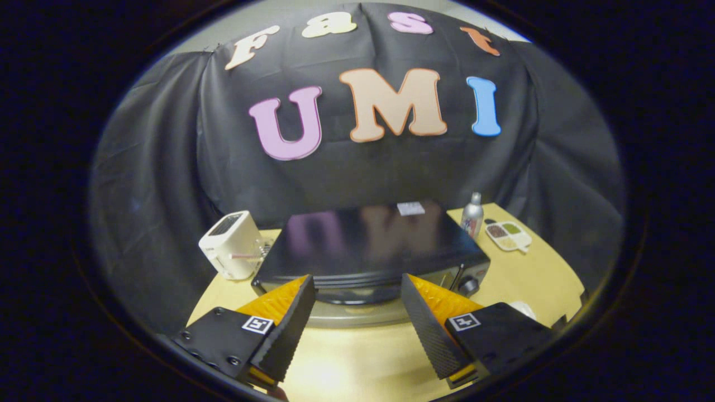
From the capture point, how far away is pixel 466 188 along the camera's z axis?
0.67 meters

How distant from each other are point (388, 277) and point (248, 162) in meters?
0.71

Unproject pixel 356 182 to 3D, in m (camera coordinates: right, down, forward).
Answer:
(-0.019, -0.108, 0.657)

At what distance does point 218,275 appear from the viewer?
42.7 centimetres

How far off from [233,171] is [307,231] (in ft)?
1.93

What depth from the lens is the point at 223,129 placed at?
0.54 meters

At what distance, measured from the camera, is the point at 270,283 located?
200mm

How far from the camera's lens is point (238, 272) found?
40.1 centimetres

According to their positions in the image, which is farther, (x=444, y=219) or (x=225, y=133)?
(x=225, y=133)

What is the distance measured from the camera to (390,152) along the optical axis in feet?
1.97

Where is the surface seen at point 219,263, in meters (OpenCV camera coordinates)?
(-0.387, 0.173, 0.367)

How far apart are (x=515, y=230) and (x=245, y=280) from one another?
3.012 feet

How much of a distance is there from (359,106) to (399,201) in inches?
16.83

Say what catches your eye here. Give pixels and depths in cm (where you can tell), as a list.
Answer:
- silver band (357,318)
- black toaster oven (369,240): 28.7 cm
- wooden table (536,273)
- white pop-up toaster (232,244): 38.6 cm
- silver bottle (472,216): 43.7 cm
- control knob (468,286): 21.2 cm

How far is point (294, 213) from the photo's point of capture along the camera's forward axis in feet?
2.37

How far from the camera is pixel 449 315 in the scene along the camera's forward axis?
7.4 centimetres

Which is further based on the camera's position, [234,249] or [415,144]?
[415,144]

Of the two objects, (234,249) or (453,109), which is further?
(453,109)
